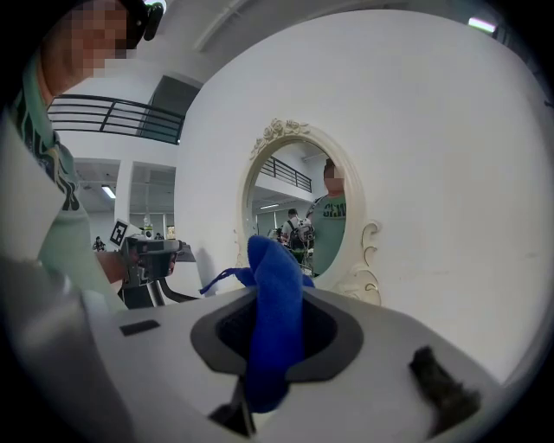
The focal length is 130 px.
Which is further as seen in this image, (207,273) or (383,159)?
(207,273)

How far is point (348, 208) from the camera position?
13.43 inches

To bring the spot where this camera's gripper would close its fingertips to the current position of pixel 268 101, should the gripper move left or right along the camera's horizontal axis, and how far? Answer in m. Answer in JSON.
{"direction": "left", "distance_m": 0.043}

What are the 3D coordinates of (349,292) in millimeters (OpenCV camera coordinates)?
(214, 218, 341)

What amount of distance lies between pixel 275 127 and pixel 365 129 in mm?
333

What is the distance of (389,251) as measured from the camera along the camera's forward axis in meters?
0.280

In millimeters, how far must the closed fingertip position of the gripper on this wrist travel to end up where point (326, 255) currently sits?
367

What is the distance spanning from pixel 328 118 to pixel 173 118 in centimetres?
357.5

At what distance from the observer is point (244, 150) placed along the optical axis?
0.642 m

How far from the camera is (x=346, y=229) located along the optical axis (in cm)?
34.5

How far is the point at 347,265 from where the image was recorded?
34.4cm

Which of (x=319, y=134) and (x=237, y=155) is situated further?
(x=237, y=155)

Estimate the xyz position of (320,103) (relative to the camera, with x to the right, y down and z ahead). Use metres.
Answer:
(0.153, -0.429, 0.372)

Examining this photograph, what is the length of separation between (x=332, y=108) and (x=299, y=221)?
0.432 meters

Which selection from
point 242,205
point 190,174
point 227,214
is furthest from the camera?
point 190,174

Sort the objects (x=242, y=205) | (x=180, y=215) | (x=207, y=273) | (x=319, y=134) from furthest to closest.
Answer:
(x=180, y=215)
(x=207, y=273)
(x=242, y=205)
(x=319, y=134)

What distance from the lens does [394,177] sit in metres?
0.268

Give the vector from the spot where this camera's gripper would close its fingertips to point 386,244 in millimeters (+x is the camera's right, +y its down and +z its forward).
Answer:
(291, 10, 178)

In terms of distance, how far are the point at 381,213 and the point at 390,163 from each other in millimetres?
137

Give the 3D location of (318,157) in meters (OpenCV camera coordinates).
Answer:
(0.145, -0.229, 0.434)

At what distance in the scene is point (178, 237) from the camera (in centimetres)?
172.1

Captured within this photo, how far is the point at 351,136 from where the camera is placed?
1.069 feet

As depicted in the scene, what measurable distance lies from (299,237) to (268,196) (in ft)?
0.764

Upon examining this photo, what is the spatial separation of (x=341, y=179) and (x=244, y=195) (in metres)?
0.439

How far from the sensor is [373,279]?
0.301 m

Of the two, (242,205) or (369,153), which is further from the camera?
(242,205)

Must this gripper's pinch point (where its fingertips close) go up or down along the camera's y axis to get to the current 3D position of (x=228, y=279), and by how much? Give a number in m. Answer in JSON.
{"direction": "down", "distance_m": 0.348}
